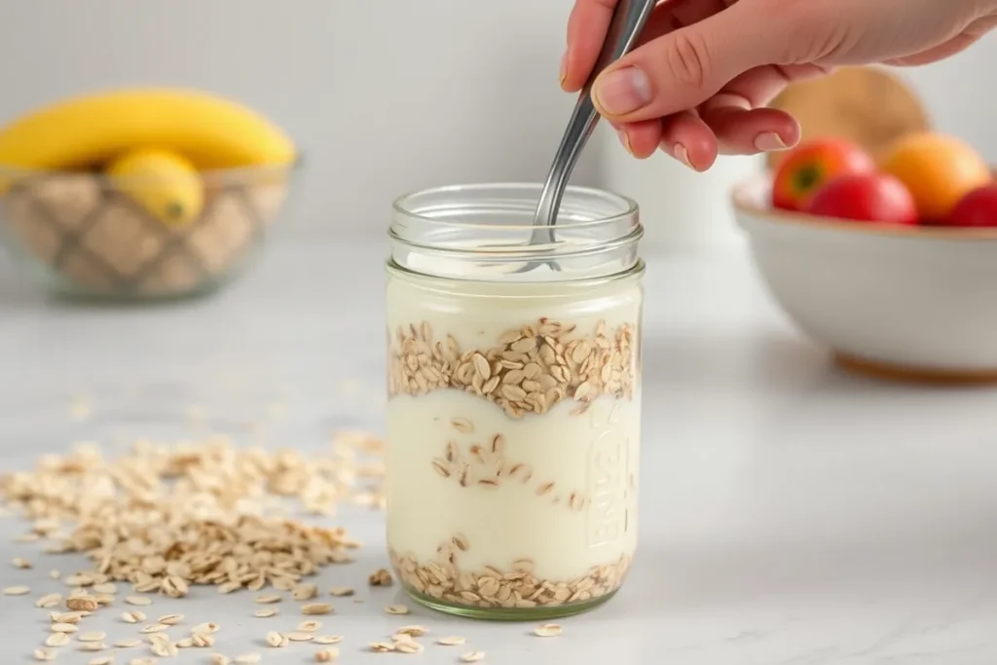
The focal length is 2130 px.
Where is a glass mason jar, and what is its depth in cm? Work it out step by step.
Position in the image: (512, 400)
Opposite edges: (512, 184), (512, 618)
Size in pixels = 618 - 184 = 434 px
True size ~ 15.0 cm
Depth = focal length * true size / size in pixels = 2130 * 15.0 / 434 = 73.6 cm
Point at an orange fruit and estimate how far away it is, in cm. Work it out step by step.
Position in the image: (937, 170)
Opposite edges: (884, 156), (985, 183)
Size in pixels = sqrt((985 - 884)**2 + (183 - 156)**2) = 105 px
True size ~ 5.2 cm
Depth = focal length * true size / size in pixels = 2130 * 5.2 / 105 = 105.5 cm
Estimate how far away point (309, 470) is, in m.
0.909
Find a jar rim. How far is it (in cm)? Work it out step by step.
Position in the image: (509, 233)
Opposite edges: (389, 231), (641, 235)
Size in pixels = sqrt((641 - 389)**2 + (235 - 231)**2) = 252 px
True size ~ 8.8 cm
Depth = focal length * true size / size in pixels = 2130 * 8.8 / 252 = 74.4 cm
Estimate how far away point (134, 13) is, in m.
1.327
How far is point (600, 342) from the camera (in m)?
0.736
